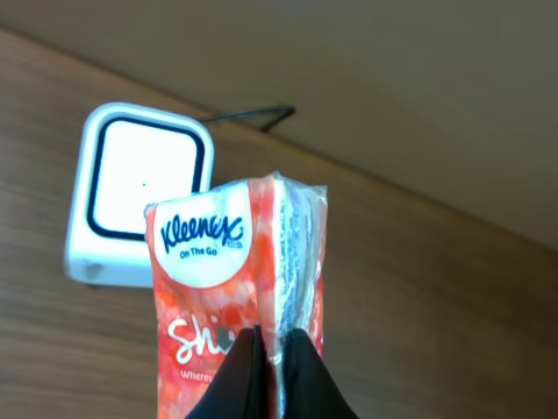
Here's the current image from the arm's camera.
depth check: the spot at (131, 57) vs the spot at (380, 353), which is farther
[1] the spot at (131, 57)
[2] the spot at (380, 353)
2
What's the camera depth reading for the spot at (40, 82)?
[1] 124 millimetres
[2] 203 millimetres
[3] 331 millimetres
[4] 76 millimetres
3
Range to the spot at (115, 16)?
[1] 299 millimetres
[2] 463 millimetres
1
How far back from the spot at (126, 382) is the spot at (421, 123) along the optical axis?
[1] 70 millimetres
[2] 20 millimetres
[3] 10 millimetres
[4] 37 millimetres
1
what is distance of the spot at (445, 243) to the camera
[1] 176 millimetres
[2] 480 millimetres
[3] 291 millimetres
[4] 107 millimetres
2
